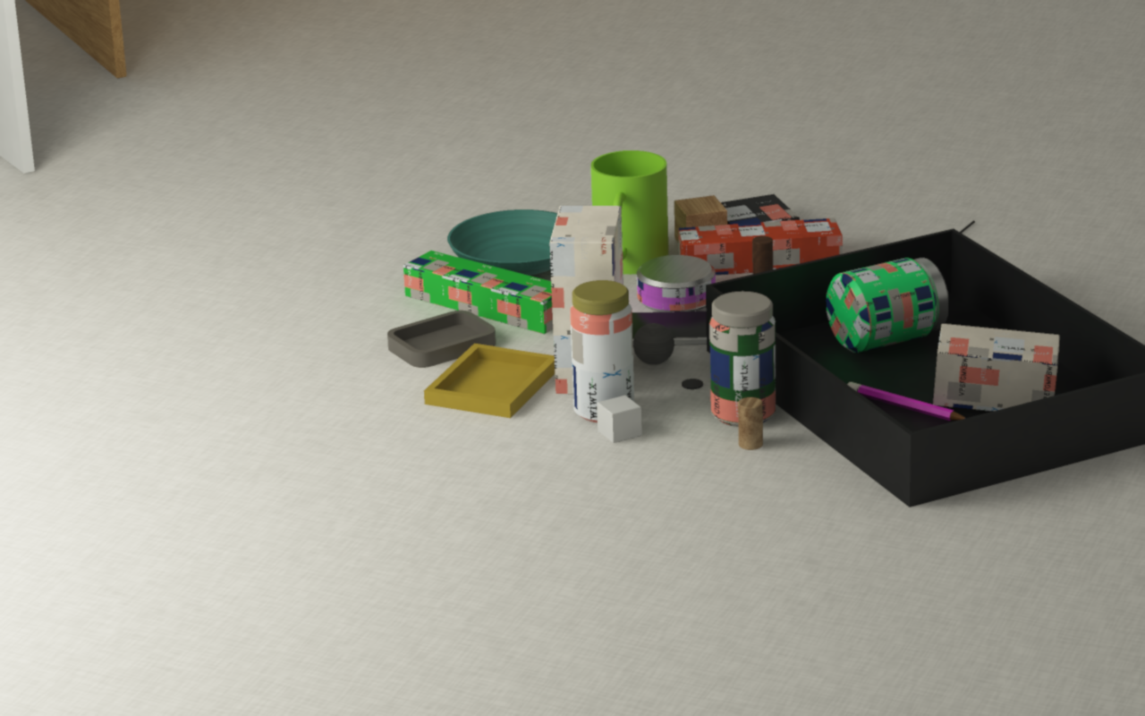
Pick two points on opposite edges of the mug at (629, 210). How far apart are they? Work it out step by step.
Real size ~ 14.2 cm
Opposite edges: (628, 150), (631, 274)
Size in the image = sqrt((631 - 628)**2 + (274 - 150)**2) = 124 px
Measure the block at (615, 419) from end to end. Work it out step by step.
Real size ~ 4.2 cm
Opposite edges: (597, 420), (640, 418)
Size in the image = sqrt((640 - 597)**2 + (420 - 418)**2) = 43 px
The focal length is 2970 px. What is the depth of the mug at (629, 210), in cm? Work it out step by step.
Depth = focal length * real size / size in the image = 2970 * 14.2 / 124 = 340.1 cm
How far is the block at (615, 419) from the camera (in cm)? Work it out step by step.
Depth = focal length * real size / size in the image = 2970 * 4.2 / 43 = 290.1 cm
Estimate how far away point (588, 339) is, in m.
2.901
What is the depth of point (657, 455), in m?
2.875
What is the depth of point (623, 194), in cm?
323.2
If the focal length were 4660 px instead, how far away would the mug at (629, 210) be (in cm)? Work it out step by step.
Depth = focal length * real size / size in the image = 4660 * 14.2 / 124 = 533.6 cm
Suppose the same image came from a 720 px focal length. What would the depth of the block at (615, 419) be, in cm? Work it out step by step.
Depth = focal length * real size / size in the image = 720 * 4.2 / 43 = 70.3 cm
